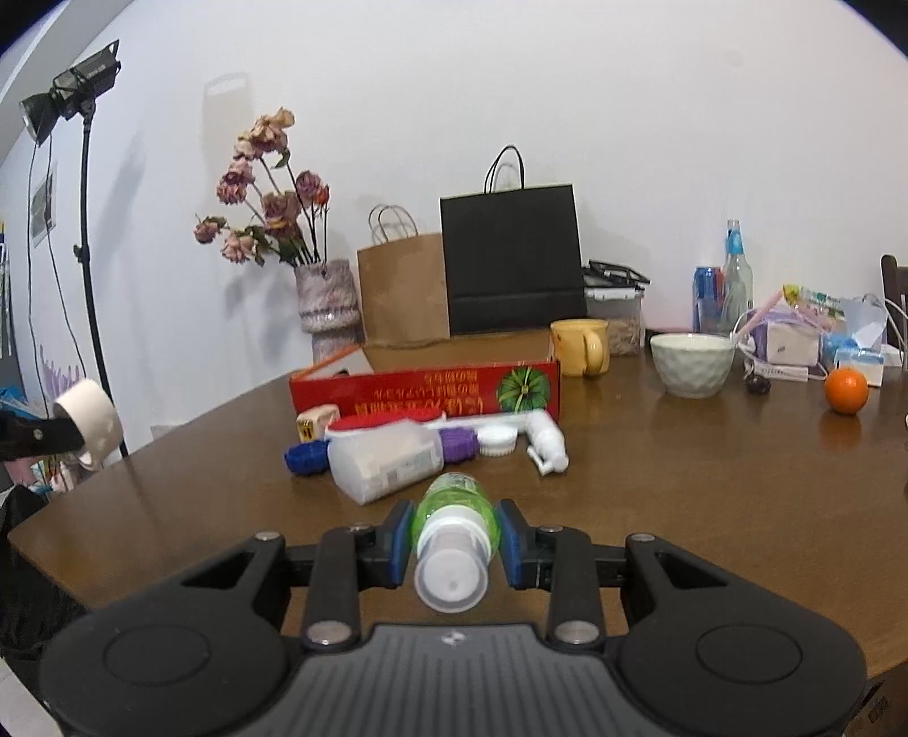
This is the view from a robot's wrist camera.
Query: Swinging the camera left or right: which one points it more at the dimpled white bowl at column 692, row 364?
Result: right
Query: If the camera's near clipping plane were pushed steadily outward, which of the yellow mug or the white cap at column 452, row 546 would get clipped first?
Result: the white cap
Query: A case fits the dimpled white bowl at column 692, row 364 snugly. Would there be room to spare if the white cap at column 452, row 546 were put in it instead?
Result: yes
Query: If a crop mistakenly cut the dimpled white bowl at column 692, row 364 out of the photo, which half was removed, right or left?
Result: right
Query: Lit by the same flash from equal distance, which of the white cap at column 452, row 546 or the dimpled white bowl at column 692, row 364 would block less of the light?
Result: the white cap
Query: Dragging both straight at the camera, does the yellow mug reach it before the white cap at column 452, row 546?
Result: no
